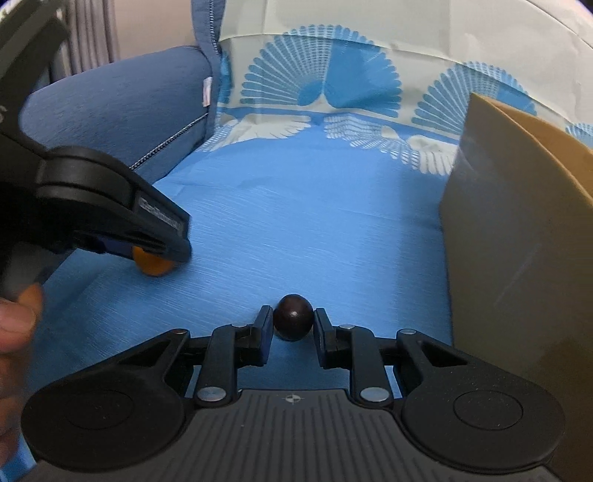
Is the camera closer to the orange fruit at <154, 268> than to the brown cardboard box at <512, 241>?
nope
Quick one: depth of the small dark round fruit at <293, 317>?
Close to 13.2 cm.
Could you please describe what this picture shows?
A black gripper is at a small, dark round object on a blue surface with a white patterned end, with a brown box-like container on the right and a hand with a black device and a small orange object on the left.
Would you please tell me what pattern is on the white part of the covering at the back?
It has blue fan-like or shell-like shapes made of radiating petals.
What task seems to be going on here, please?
Picking up a small round object.
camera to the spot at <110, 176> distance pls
Its depth is about 7.9 cm.
